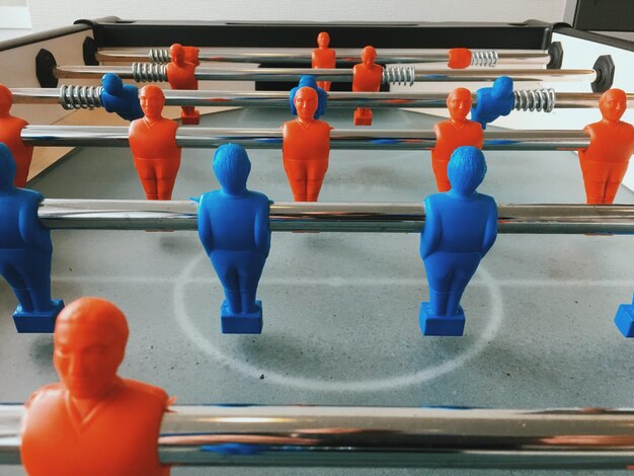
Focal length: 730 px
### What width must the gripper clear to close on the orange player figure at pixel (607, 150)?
42 millimeters

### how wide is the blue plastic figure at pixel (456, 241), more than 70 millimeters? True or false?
false

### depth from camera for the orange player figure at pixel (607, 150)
592 millimeters

